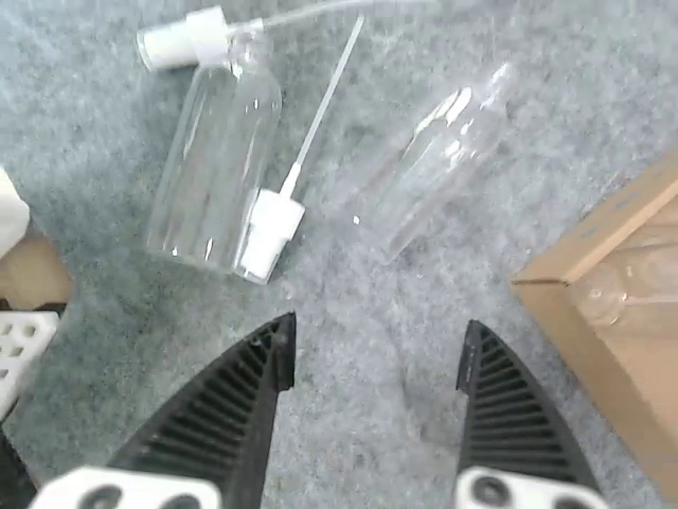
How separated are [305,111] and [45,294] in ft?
0.496

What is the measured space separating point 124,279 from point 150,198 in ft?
0.134

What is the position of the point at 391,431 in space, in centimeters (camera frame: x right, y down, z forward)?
(2.1, 8.7, 23.9)

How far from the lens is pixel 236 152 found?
0.748ft

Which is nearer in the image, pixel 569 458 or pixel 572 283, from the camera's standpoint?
pixel 569 458

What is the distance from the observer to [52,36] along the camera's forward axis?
0.231 metres

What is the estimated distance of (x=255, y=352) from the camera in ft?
0.385

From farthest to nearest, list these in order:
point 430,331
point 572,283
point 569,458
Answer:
point 430,331 → point 572,283 → point 569,458

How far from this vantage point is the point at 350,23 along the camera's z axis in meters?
0.252

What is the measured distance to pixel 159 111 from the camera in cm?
23.5

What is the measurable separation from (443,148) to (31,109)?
0.667ft

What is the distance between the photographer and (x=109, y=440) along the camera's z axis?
0.225m

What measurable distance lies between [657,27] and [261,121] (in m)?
0.238

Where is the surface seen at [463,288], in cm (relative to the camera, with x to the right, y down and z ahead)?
(6.0, 1.7, 25.0)

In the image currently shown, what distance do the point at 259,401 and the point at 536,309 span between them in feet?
0.599

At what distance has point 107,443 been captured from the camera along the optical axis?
8.84 inches

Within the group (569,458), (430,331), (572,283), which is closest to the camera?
(569,458)

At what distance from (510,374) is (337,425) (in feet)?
0.476

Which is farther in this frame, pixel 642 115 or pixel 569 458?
pixel 642 115

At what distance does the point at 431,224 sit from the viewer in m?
0.250

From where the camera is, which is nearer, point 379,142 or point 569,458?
point 569,458

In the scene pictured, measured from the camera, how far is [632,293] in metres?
0.260

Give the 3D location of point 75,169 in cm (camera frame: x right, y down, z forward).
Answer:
(-13.0, -4.1, 22.9)
